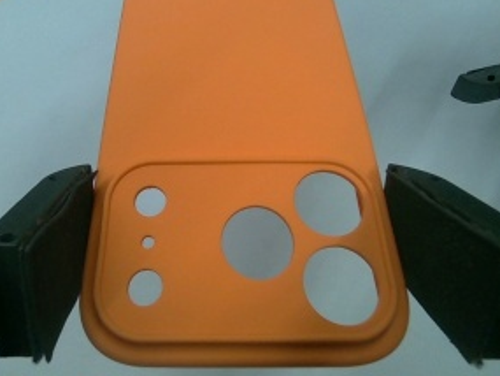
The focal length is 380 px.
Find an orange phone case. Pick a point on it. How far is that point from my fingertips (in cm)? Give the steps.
Where the fingertips would meet: pixel (229, 190), depth ≈ 11.4 cm
Orange phone case: pixel (235, 113), depth ≈ 9.7 cm
Ahead = object depth - fingertip depth = 9.7 - 11.4 = -1.7 cm
Right of the fingertips ≈ 0.0 cm
Down from the fingertips ≈ -2.1 cm
Distance = √(ahead² + right² + down²) = √((-1.7)² + 0.0² + (-2.1)²) = 2.7 cm
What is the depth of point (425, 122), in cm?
27.8
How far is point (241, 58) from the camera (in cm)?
10.7
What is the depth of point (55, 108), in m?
0.296
